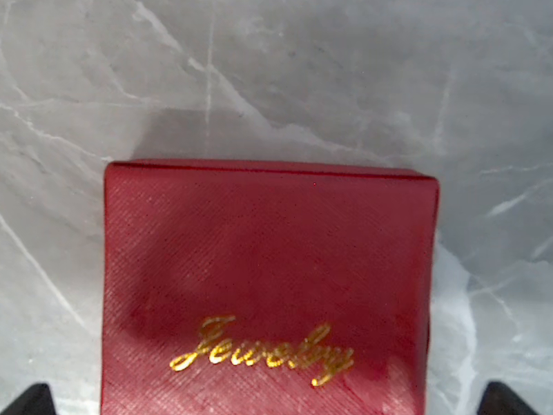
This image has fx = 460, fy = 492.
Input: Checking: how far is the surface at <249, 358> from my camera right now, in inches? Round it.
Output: 5 inches
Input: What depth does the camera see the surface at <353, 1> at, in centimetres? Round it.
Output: 13 centimetres
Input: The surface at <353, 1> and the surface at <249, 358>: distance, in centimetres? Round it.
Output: 10 centimetres
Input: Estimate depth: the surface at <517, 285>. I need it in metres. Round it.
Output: 0.14 metres
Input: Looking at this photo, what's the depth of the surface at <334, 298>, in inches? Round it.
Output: 5 inches
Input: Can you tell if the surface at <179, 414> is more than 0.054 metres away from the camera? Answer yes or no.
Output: yes
